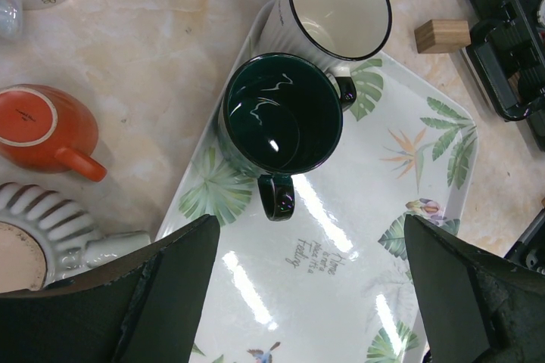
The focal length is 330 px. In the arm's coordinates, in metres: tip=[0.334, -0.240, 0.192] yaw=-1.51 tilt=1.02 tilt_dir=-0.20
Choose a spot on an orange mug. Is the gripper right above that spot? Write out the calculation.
Orange mug: pixel (41, 126)
Spot straight below the gripper: (242, 219)
Offset right in the image ≈ -0.140 m
Offset up in the image ≈ 0.061 m
Image right, in the arm's axes = (cos(yaw), sin(yaw)) = (cos(-1.51), sin(-1.51)) = (0.061, -0.998)
Image up, in the arm's axes = (-sin(yaw), cos(yaw)) = (0.998, 0.061)
Move = offset right · image right + offset up · image up = -0.140 · (0.061, -0.998) + 0.061 · (0.998, 0.061) = (0.052, 0.143) m
Goal = tip + move = (0.334, -0.240) + (0.052, 0.143) = (0.386, -0.097) m
Distance to move = √(0.052² + 0.143²) = 0.152 m
Lined up (within 0.02 m)? 0.152 ≥ 0.02, so no
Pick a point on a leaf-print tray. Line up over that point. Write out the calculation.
Leaf-print tray: pixel (310, 300)
Spot straight below the gripper: (242, 219)
Offset right in the image ≈ 0.071 m
Offset up in the image ≈ -0.080 m
Image right, in the arm's axes = (cos(yaw), sin(yaw)) = (cos(-1.51), sin(-1.51)) = (0.061, -0.998)
Image up, in the arm's axes = (-sin(yaw), cos(yaw)) = (0.998, 0.061)
Move = offset right · image right + offset up · image up = 0.071 · (0.061, -0.998) + (-0.080) · (0.998, 0.061) = (-0.076, -0.076) m
Goal = tip + move = (0.334, -0.240) + (-0.076, -0.076) = (0.258, -0.316) m
Distance to move = √((-0.076)² + (-0.076)²) = 0.107 m
Lined up already (within 0.02 m)? 0.107 ≥ 0.02, so no
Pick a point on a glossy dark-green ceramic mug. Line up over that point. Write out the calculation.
Glossy dark-green ceramic mug: pixel (281, 107)
Spot straight below the gripper: (242, 219)
Offset right in the image ≈ 0.034 m
Offset up in the image ≈ 0.106 m
Image right, in the arm's axes = (cos(yaw), sin(yaw)) = (cos(-1.51), sin(-1.51)) = (0.061, -0.998)
Image up, in the arm's axes = (-sin(yaw), cos(yaw)) = (0.998, 0.061)
Move = offset right · image right + offset up · image up = 0.034 · (0.061, -0.998) + 0.106 · (0.998, 0.061) = (0.108, -0.027) m
Goal = tip + move = (0.334, -0.240) + (0.108, -0.027) = (0.442, -0.267) m
Distance to move = √(0.108² + (-0.027)²) = 0.111 m
Lined up already (within 0.02 m)? 0.111 ≥ 0.02, so no
